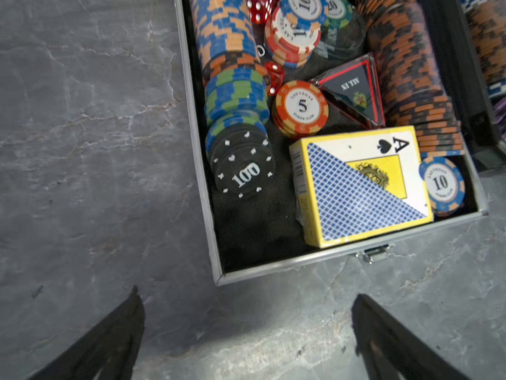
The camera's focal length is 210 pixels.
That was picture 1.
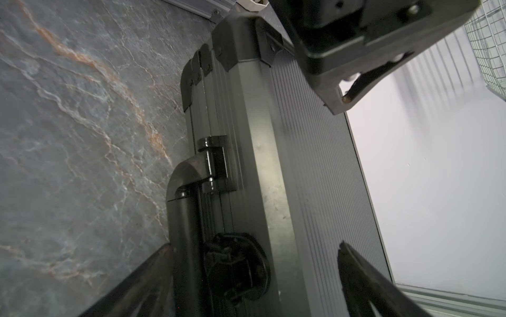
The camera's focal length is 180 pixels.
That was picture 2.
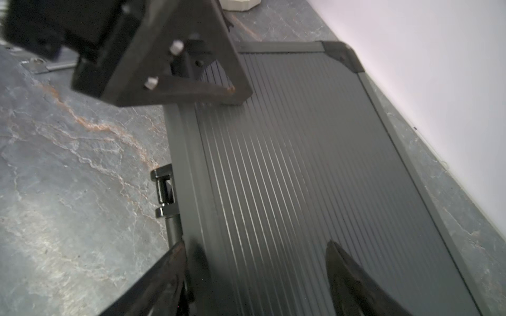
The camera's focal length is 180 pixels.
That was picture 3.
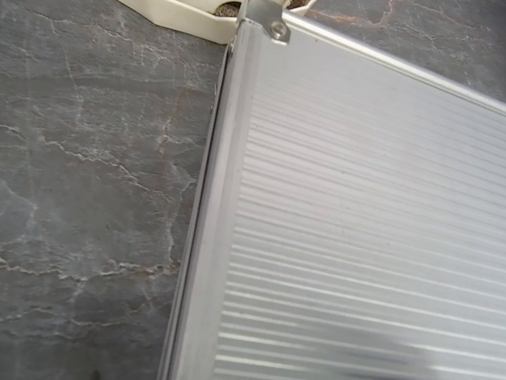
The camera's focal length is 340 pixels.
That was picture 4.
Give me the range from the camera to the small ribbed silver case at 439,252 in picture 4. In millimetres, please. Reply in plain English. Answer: Along the camera's viewing axis, the small ribbed silver case at 439,252 in picture 4 is 116 mm out.
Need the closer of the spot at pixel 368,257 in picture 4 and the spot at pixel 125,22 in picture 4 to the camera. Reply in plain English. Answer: Of the spot at pixel 368,257 in picture 4 and the spot at pixel 125,22 in picture 4, the camera is closer to the spot at pixel 368,257 in picture 4.
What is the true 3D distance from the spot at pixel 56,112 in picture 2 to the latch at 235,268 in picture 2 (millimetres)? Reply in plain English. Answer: As the crow flies, the spot at pixel 56,112 in picture 2 to the latch at 235,268 in picture 2 is 147 mm.
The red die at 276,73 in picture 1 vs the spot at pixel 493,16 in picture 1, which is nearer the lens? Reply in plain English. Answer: From the camera's viewpoint, the closer of the red die at 276,73 in picture 1 and the spot at pixel 493,16 in picture 1 is the red die at 276,73 in picture 1.
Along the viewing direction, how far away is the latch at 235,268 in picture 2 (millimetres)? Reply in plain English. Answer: Along the camera's viewing axis, the latch at 235,268 in picture 2 is 100 mm out.
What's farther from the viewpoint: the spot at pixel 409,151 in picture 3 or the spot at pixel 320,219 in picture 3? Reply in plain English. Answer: Of the spot at pixel 409,151 in picture 3 and the spot at pixel 320,219 in picture 3, the one with the larger depth is the spot at pixel 409,151 in picture 3.
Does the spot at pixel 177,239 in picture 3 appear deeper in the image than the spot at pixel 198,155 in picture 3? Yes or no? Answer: Yes
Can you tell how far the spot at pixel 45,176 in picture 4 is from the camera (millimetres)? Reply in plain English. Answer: The spot at pixel 45,176 in picture 4 appears at a camera distance of 150 mm.
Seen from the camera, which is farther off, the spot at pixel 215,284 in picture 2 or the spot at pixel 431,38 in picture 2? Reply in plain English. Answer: Between the spot at pixel 431,38 in picture 2 and the spot at pixel 215,284 in picture 2, the one that lies farther from the camera is the spot at pixel 215,284 in picture 2.
